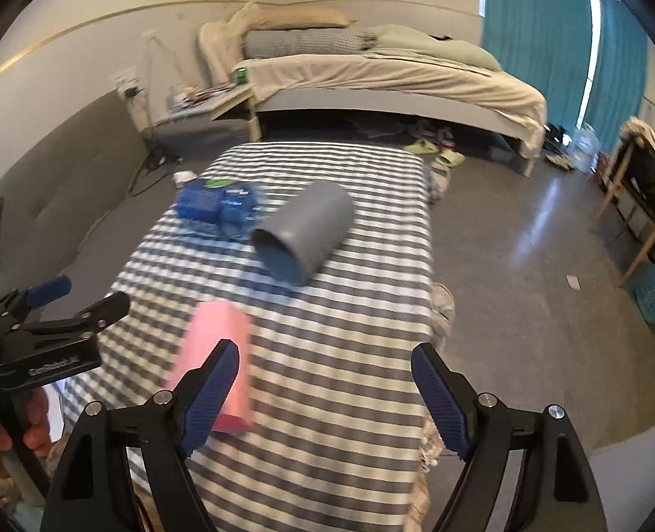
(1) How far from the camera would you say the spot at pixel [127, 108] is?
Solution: The range from the camera to the spot at pixel [127, 108] is 75.8cm.
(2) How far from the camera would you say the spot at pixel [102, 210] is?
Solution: The range from the camera to the spot at pixel [102, 210] is 74.7cm.
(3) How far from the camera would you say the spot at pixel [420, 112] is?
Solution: The range from the camera to the spot at pixel [420, 112] is 129.5cm.
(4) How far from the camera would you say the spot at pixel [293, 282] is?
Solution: The range from the camera to the spot at pixel [293, 282] is 26.8cm.
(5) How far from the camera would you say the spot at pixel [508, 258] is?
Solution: The range from the camera to the spot at pixel [508, 258] is 92.4cm.
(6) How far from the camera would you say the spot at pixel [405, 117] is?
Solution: The range from the camera to the spot at pixel [405, 117] is 170.7cm.
